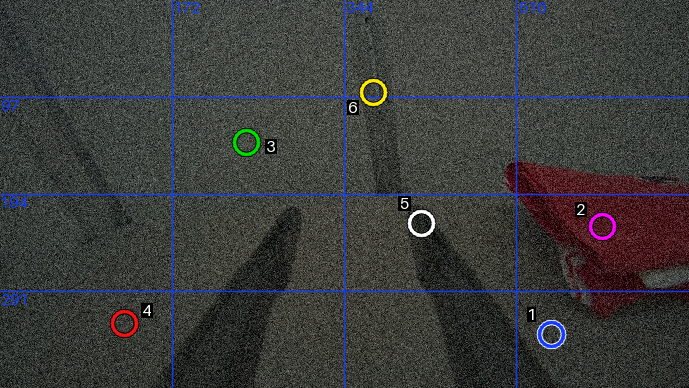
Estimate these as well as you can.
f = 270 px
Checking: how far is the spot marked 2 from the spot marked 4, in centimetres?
48.3 centimetres
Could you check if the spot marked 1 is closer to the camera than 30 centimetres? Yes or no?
yes
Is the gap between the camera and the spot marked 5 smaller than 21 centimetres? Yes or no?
yes
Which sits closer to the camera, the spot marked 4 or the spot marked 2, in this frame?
the spot marked 2
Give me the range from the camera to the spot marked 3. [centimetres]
77.4 centimetres
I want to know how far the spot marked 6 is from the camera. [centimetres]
65.5 centimetres
